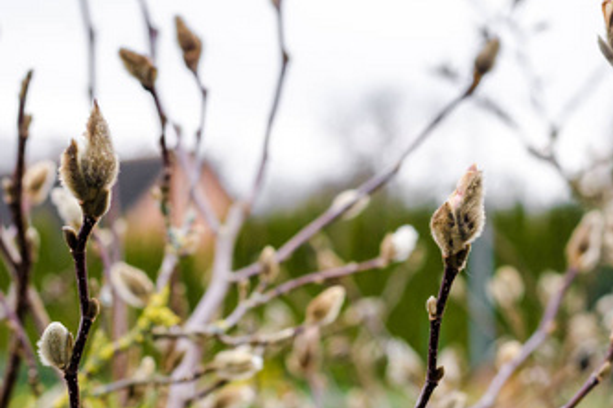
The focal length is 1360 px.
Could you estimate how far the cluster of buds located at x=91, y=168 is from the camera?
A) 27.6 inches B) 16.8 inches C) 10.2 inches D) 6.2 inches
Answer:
B)
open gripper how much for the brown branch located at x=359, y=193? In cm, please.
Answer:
0.5 centimeters.
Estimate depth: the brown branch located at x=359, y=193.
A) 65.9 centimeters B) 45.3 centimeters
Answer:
A)
